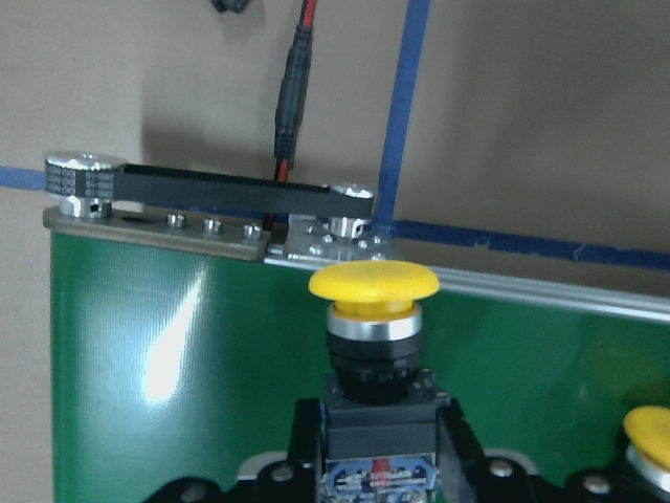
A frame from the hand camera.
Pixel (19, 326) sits twenty-six centimetres from the camera.
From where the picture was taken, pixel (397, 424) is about fourteen centimetres away.
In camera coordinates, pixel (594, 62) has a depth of twenty-three centimetres.
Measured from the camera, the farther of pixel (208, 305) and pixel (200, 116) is pixel (200, 116).
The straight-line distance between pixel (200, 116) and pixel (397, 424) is seventeen centimetres.
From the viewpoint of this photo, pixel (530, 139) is twenty-four centimetres away.
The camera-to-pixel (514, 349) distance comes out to nineteen centimetres.
